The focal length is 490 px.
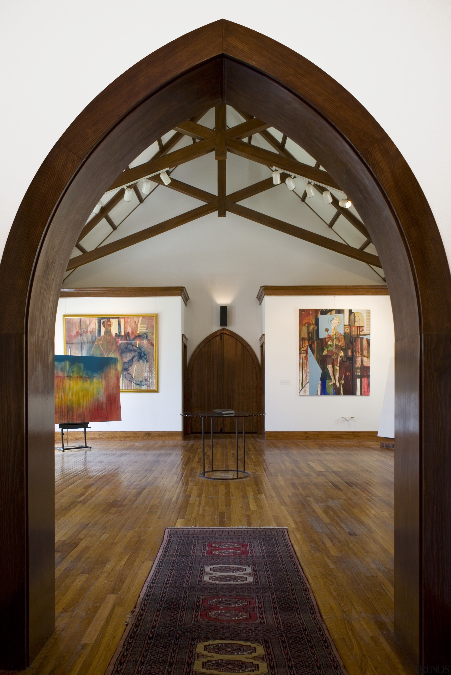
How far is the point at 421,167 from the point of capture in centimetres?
226

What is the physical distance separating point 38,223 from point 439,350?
1875 mm

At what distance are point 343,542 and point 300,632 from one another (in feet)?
4.92

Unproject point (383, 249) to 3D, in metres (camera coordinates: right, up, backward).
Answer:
(0.80, 0.44, -2.49)

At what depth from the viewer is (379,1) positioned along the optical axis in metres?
2.30

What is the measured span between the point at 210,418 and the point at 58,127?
9350 mm

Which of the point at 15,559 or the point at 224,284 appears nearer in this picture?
the point at 15,559

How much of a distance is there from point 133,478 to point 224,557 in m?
3.16

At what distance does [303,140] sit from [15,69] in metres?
1.46

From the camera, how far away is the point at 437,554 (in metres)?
2.11

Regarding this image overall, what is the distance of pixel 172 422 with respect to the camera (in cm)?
1042

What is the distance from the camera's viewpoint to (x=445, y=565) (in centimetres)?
210

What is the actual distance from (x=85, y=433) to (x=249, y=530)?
575 cm

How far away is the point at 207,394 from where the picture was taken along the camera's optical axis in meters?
12.0

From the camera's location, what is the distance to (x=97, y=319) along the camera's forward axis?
10438 mm

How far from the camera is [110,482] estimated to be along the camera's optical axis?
245 inches

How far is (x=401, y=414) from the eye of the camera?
238 cm

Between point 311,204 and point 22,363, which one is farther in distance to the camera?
point 311,204

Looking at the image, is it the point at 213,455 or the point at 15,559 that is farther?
the point at 213,455

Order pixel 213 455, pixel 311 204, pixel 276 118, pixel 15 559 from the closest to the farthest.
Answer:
pixel 15 559 → pixel 276 118 → pixel 213 455 → pixel 311 204

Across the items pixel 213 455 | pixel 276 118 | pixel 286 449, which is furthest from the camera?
pixel 286 449

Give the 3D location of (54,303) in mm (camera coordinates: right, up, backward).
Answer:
(-892, 176, -2580)

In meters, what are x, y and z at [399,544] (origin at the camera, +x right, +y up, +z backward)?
(0.84, -1.00, -2.39)
